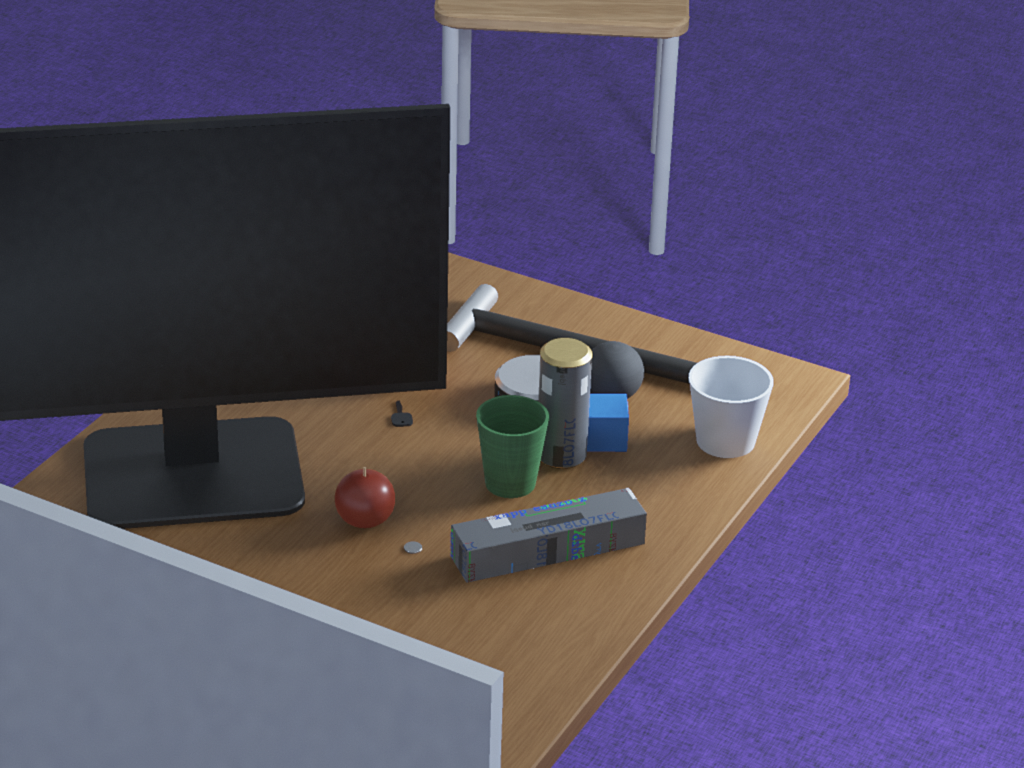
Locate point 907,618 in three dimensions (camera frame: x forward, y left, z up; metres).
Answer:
(3.754, -0.583, -0.346)

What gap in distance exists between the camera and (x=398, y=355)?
259.0 cm

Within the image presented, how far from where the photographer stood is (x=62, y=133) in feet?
7.839

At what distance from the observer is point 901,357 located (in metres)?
4.345

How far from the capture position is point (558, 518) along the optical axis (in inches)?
99.31

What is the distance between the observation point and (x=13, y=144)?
2387 mm

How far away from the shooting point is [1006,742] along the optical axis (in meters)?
3.531

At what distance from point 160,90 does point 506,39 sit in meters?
0.742

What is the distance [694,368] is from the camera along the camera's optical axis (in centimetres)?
268.2

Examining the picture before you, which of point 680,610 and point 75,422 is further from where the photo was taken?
point 75,422

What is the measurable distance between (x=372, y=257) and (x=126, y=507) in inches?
14.05

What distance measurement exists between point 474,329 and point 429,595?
47.6cm

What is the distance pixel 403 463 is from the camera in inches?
104.80

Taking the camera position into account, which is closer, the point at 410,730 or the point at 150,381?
the point at 410,730

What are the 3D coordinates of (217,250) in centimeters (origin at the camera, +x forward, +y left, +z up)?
(248.7, 28.7, 13.0)

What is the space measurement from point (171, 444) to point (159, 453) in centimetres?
3.8

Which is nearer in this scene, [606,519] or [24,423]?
[606,519]
